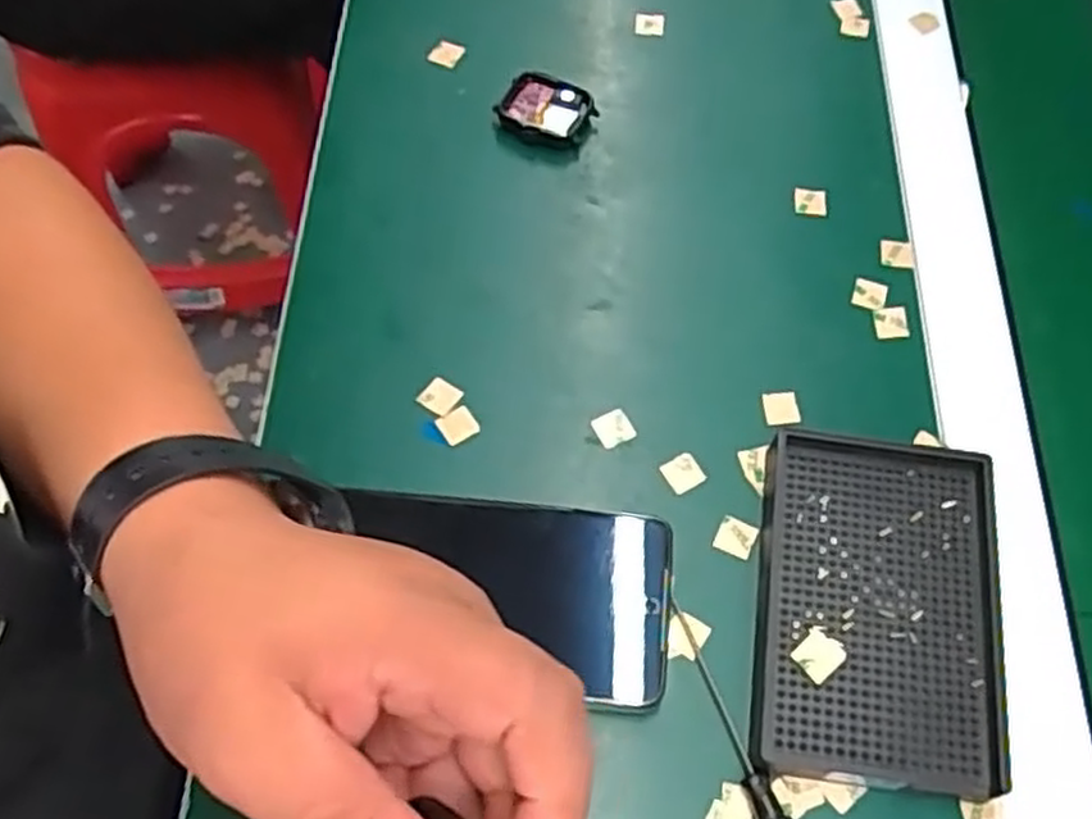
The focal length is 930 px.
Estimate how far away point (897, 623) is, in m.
0.361
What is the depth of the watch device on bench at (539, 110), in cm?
48.4
